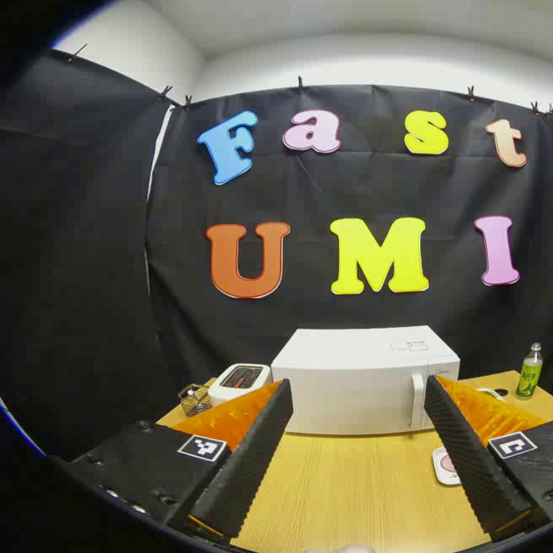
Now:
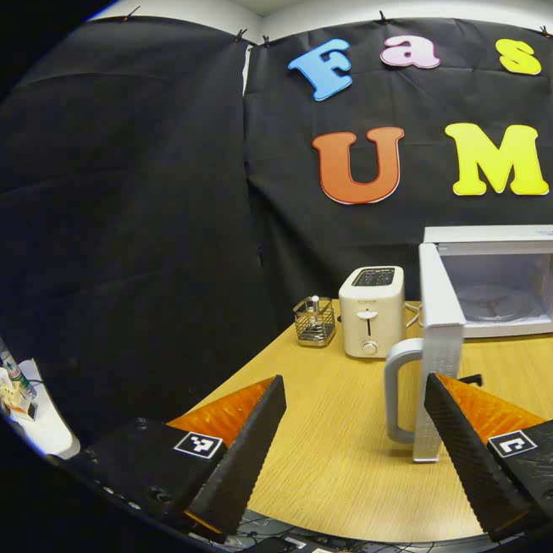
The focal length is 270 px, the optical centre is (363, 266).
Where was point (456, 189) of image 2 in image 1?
[334, 288]
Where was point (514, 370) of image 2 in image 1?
[360, 465]
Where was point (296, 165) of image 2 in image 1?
[191, 253]
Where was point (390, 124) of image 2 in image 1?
[279, 219]
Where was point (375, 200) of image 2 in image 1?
[259, 296]
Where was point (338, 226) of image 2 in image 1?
[227, 316]
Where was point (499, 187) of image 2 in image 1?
[376, 286]
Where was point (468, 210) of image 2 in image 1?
[345, 308]
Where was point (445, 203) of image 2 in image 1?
[324, 300]
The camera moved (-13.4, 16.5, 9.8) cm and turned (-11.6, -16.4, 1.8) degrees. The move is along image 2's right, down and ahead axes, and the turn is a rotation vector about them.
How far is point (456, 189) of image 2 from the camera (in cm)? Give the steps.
In image 1: (334, 288)
Lens distortion: too large to triangulate
Estimated depth ≈ 77.6 cm
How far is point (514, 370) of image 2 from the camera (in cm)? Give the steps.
In image 1: (360, 465)
Lens distortion: too large to triangulate
Estimated depth ≈ 38.8 cm
